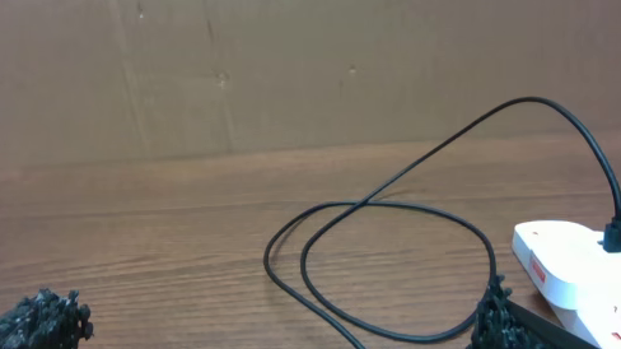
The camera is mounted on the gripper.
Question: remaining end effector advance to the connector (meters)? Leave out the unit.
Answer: 0.154

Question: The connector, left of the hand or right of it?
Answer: right

